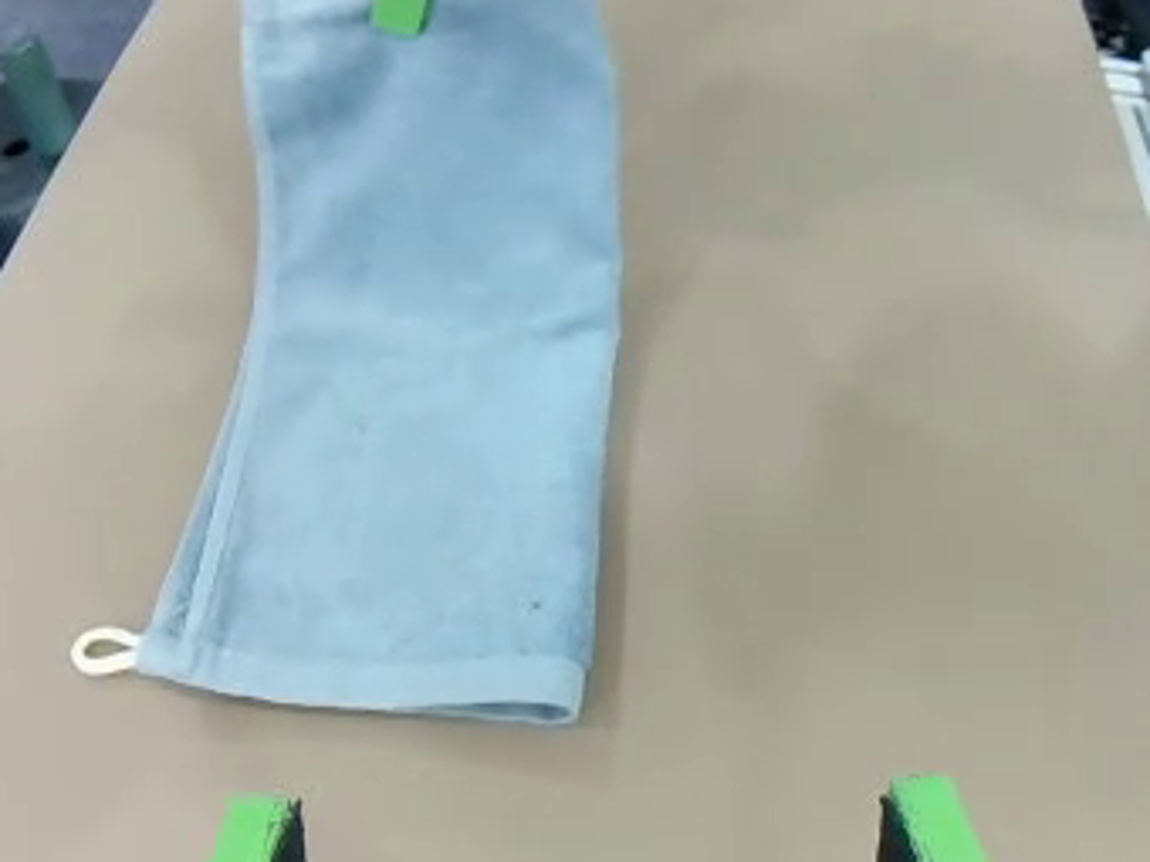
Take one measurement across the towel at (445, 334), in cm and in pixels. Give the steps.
Actual span ≈ 17.2 cm
Opposite edges: (250, 318), (617, 349)
Span in pixels = √((617 - 250)² + (349 - 318)²) = 368 px
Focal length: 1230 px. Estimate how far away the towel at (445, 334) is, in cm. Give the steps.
Distance from the camera = focal length × actual span / span in pixels = 1230 × 17.2 / 368 = 57.5 cm
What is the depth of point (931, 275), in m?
0.573
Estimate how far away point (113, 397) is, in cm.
53.8
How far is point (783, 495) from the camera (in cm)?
50.3
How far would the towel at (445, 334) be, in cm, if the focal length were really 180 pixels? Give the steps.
Distance from the camera = focal length × actual span / span in pixels = 180 × 17.2 / 368 = 8.4 cm
